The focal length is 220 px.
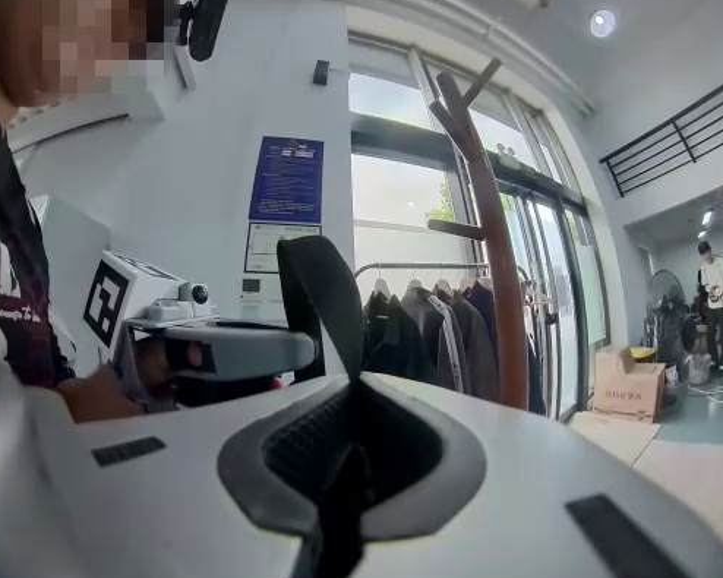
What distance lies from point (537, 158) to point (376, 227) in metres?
2.686

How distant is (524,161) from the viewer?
6.812ft

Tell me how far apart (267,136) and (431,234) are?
1.170 meters

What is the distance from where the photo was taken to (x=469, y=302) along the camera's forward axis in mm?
871

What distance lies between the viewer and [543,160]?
2.113m

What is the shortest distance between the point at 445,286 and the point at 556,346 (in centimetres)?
167.1

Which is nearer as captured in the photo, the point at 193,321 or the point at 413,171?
the point at 193,321

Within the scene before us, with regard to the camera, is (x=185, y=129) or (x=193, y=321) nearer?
(x=193, y=321)

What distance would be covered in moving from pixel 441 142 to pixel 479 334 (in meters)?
1.545

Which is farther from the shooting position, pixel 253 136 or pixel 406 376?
pixel 253 136

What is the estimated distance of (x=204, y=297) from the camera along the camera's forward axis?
0.182 meters

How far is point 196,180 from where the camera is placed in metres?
0.775

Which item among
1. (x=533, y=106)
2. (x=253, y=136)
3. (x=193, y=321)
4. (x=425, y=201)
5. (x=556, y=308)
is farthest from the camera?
(x=533, y=106)

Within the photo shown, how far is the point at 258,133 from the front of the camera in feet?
2.817

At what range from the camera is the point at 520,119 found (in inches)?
88.75

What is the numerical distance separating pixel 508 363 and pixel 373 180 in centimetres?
146.0

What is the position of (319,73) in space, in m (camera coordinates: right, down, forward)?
(-0.249, -1.269, 0.949)

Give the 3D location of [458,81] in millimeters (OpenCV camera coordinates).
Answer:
(1348, -2792, 2108)

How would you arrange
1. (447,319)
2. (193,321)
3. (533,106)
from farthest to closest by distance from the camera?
(533,106), (447,319), (193,321)

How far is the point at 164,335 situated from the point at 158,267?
0.916 metres

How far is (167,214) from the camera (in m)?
0.732

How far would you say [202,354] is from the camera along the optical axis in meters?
0.123

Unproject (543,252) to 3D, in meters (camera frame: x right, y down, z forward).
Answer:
(1.726, -0.312, 1.724)
